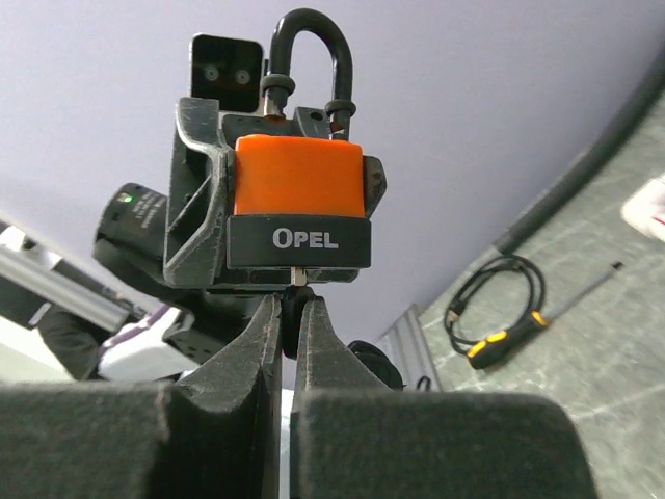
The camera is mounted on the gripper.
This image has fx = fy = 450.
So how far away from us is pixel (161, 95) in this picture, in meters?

Roughly 0.633 m from the viewpoint.

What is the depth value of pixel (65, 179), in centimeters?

Roughly 69.6 cm.

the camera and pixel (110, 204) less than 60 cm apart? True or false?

True.

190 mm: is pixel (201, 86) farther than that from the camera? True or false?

True.

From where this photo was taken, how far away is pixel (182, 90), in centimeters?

That's 63.0 cm.

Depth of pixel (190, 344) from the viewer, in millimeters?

Roughly 335 mm from the viewpoint.

